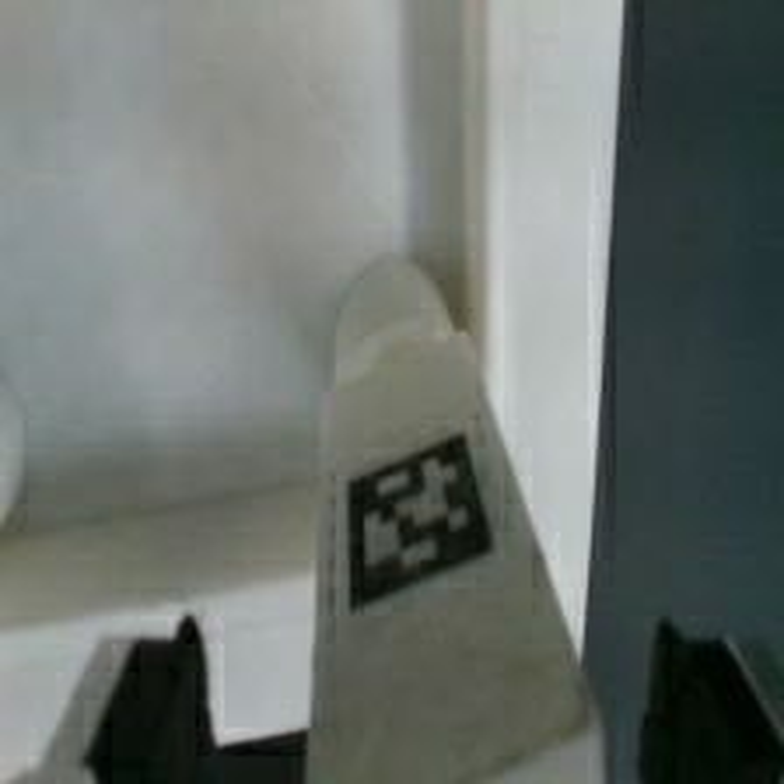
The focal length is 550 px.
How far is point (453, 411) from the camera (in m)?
0.103
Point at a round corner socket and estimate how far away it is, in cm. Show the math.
Location: (393, 313)
Opposite edges: (337, 332), (435, 293)
Apparent size = √((435 − 337)² + (332 − 293)²) = 105 px
Actual size ≈ 2.5 cm
Depth = focal length × actual size ÷ apparent size = 550 × 2.5 ÷ 105 = 13.1 cm
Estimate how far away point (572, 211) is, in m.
0.121
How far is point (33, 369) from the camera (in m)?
0.145
